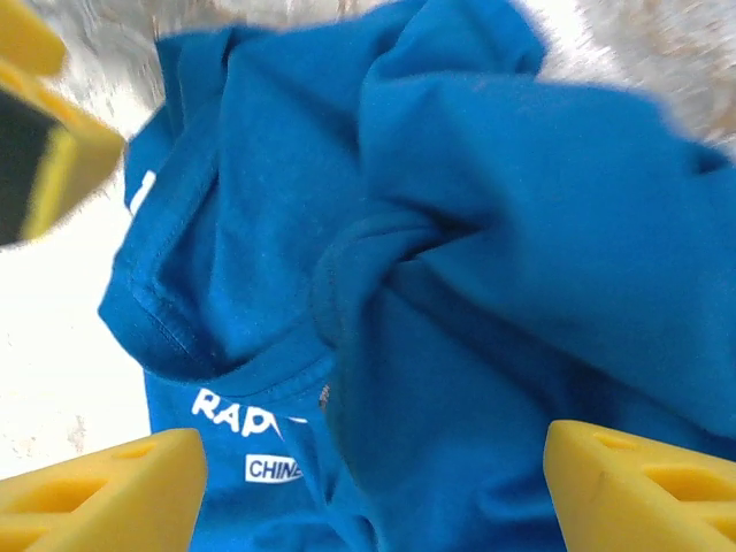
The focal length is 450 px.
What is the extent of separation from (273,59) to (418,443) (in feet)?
0.45

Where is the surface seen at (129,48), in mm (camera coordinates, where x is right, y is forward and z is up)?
(-119, 220, 113)

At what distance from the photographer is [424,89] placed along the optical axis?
122mm

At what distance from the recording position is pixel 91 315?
0.22 metres

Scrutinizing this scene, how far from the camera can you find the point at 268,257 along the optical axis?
0.16 meters

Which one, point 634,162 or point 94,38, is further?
point 94,38

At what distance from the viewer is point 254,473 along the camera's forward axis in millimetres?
210

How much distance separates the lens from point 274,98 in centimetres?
15.7

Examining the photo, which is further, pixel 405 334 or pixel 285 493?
pixel 285 493

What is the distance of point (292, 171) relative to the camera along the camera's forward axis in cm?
15.6

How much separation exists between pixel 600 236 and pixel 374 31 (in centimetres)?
11.6

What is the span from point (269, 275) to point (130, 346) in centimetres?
6.0

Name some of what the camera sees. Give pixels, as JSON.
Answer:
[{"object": "folds", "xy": [460, 230]}]

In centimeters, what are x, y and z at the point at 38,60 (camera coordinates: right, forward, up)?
(-12.3, 16.5, 8.0)

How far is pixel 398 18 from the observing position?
17.0cm

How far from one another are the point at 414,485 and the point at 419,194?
84 millimetres

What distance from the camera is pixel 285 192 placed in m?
0.16
